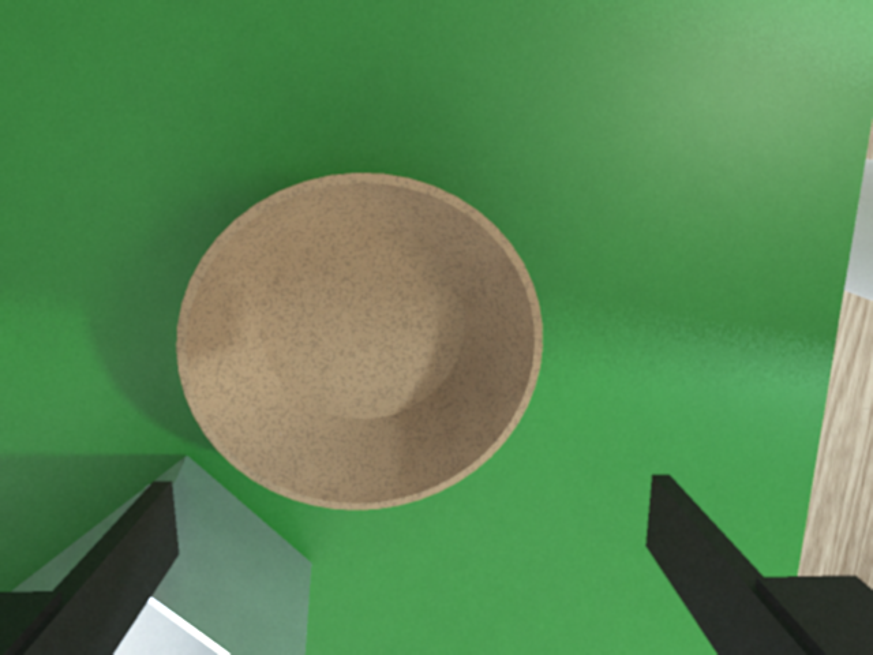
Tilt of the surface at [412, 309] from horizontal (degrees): 0
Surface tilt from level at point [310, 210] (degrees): 55
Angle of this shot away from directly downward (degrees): 22
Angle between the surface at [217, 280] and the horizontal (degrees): 62
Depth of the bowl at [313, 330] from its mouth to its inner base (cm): 2.3
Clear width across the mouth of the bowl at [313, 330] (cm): 9.3
